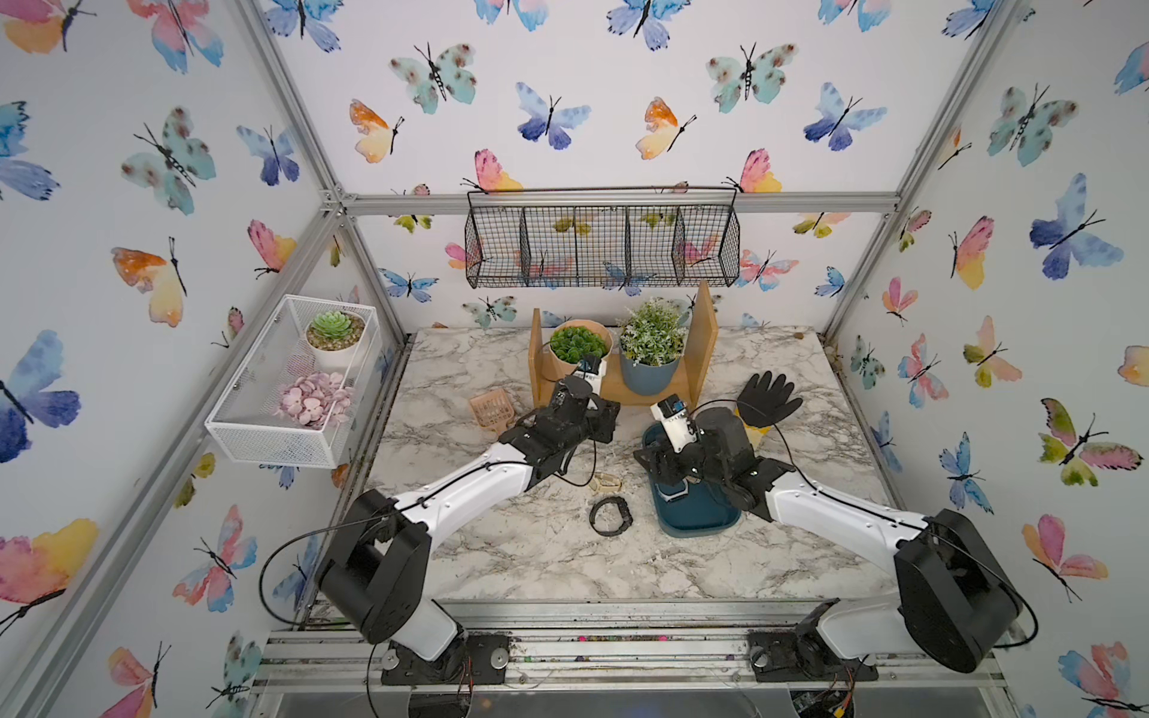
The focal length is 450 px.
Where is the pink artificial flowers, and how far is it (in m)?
(317, 399), 0.635 m
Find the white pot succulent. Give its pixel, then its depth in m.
(332, 337), 0.726 m
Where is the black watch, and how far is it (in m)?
(627, 522), 0.868 m
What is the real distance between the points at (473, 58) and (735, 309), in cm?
82.3
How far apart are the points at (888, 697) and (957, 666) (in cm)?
39.2
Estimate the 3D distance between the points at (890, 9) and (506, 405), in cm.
100.9
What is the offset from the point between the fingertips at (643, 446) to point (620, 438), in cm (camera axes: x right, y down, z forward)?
-3.4, 0.6, 16.2
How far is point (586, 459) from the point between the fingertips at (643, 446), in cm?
18.2
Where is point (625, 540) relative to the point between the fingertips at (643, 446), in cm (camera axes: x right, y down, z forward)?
-3.4, 18.7, 2.3
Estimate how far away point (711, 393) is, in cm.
111.1
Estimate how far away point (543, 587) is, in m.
0.831
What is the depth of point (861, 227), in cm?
102.2
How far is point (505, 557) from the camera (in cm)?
86.4
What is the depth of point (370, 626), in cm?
43.2
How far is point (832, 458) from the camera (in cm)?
99.4
